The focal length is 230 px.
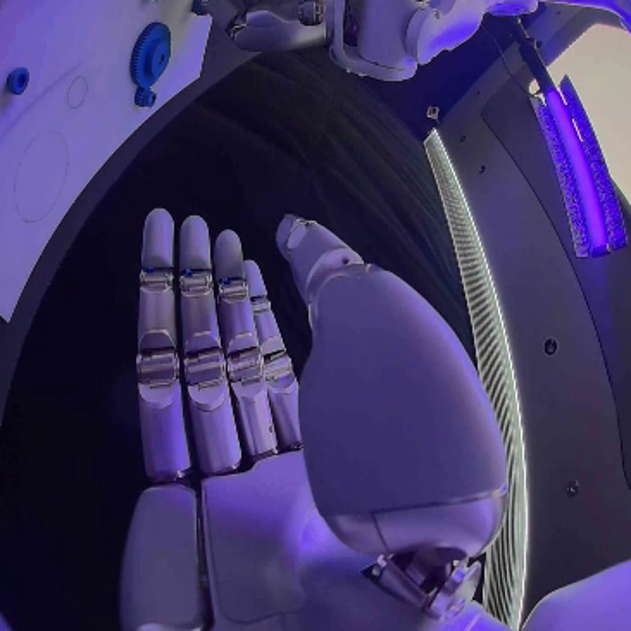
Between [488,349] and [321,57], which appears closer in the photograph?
[488,349]

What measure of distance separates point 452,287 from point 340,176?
3.087 feet

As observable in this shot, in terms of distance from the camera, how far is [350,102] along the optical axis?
152.9cm

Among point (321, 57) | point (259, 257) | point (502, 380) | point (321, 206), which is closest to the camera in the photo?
point (259, 257)

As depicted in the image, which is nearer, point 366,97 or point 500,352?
point 500,352

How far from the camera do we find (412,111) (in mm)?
2379

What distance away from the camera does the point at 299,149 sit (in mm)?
871

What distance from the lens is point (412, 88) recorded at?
218.9 centimetres

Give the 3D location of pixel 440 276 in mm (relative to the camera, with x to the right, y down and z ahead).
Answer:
(759, -189, 1286)

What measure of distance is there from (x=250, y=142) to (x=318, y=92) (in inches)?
35.36

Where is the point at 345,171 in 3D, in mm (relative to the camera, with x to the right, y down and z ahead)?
(142, -550, 1023)

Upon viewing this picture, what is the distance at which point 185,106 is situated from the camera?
31.3 centimetres

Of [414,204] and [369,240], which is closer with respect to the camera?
[369,240]

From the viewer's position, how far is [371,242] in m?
0.938

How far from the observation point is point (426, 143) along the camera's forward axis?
8.275 feet

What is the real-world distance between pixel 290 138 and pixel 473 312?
140.7 cm

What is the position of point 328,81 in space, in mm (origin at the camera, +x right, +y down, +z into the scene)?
(95, -1459, 1464)

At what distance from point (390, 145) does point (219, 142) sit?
1516 millimetres

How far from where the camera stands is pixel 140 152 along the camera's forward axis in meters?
0.255

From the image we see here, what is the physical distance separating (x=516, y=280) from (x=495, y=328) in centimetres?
29.2

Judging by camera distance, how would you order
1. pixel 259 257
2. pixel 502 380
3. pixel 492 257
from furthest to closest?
pixel 492 257, pixel 502 380, pixel 259 257

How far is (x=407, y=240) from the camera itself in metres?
1.157

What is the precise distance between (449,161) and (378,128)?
3.345 feet
